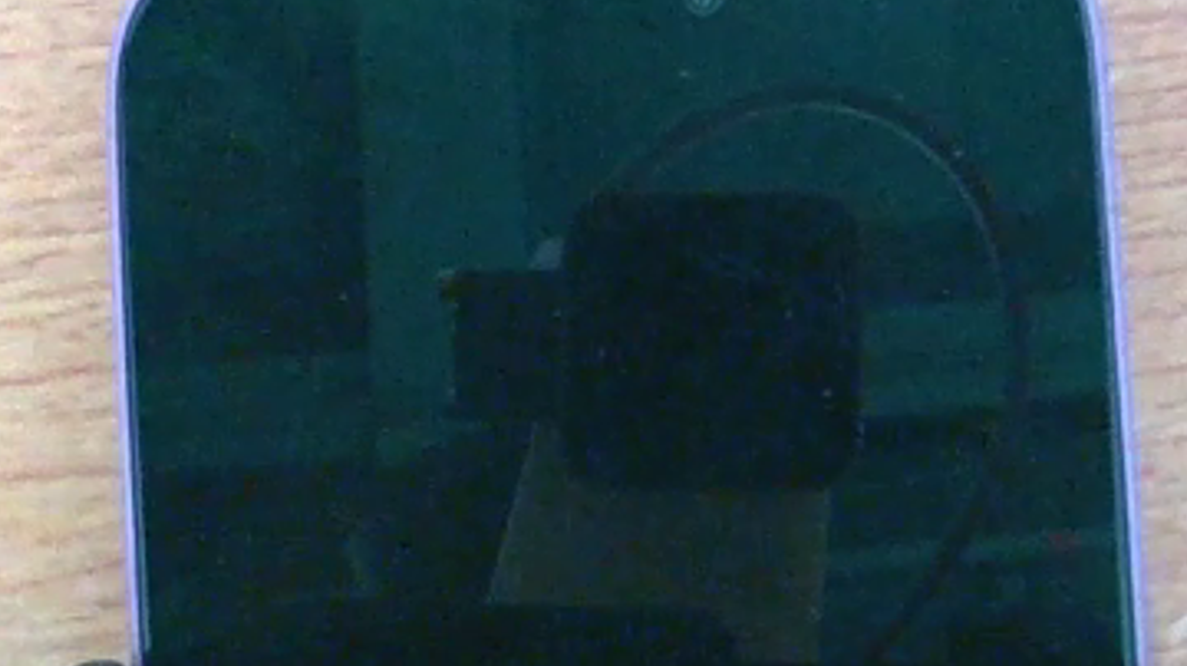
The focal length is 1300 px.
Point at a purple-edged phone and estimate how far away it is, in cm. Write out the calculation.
Location: (624, 506)
Endpoints: (133, 530), (1128, 480)
Apparent span = sqrt((1128 - 133)^2 + (530 - 480)^2) = 996 px
Physical span: about 6.9 cm
Distance from the camera = focal length * physical span / apparent span = 1300 * 6.9 / 996 = 9.0 cm
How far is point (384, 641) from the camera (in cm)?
8.9
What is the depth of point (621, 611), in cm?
8.8
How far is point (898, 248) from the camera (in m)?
0.090
